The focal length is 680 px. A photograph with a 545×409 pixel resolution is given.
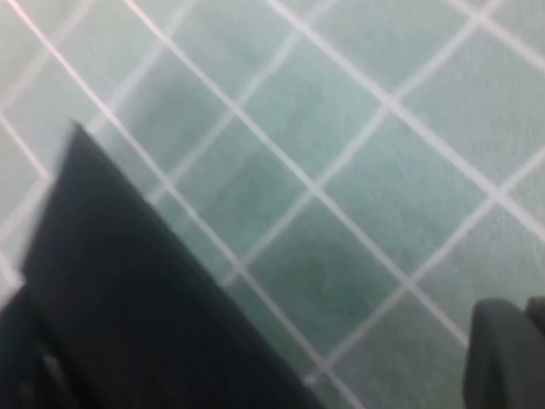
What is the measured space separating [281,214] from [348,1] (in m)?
0.087

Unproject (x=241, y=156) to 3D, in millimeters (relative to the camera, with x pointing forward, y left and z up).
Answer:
(277, 13, 19)

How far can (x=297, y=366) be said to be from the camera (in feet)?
0.811

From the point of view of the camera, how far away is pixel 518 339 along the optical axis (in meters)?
0.099

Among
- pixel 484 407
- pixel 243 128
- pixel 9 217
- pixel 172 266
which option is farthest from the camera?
pixel 9 217

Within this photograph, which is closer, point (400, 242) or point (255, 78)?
point (400, 242)

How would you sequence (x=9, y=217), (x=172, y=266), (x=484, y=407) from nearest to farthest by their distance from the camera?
1. (x=484, y=407)
2. (x=172, y=266)
3. (x=9, y=217)

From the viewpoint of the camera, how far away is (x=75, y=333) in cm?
23.9

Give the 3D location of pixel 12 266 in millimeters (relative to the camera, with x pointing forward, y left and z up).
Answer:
(320, 122, -29)

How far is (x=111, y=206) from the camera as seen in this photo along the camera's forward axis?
0.239 meters

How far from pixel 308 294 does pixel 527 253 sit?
0.077m

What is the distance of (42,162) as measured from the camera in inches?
12.82

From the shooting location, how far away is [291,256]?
0.257 m

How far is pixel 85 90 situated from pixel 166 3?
0.182ft

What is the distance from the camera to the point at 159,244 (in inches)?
9.05

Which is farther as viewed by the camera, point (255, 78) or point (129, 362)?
point (255, 78)

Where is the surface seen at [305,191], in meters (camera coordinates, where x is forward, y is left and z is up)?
(0.261, -0.012, 0.005)

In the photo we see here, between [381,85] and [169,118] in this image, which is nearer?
[381,85]

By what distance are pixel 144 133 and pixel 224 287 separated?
0.082 metres

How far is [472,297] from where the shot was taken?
0.226 metres

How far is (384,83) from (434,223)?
0.186 ft

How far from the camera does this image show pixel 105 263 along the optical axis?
23.6 centimetres
